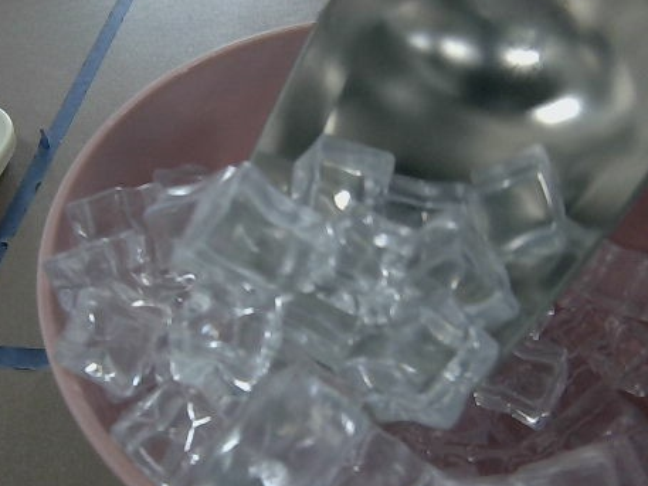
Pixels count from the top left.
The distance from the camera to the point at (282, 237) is 173 mm.
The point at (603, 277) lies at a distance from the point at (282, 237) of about 105 mm.
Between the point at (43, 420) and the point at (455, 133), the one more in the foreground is the point at (455, 133).
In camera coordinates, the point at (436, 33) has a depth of 175 mm.
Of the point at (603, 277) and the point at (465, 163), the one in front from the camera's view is the point at (465, 163).
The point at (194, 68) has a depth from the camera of 224 mm.
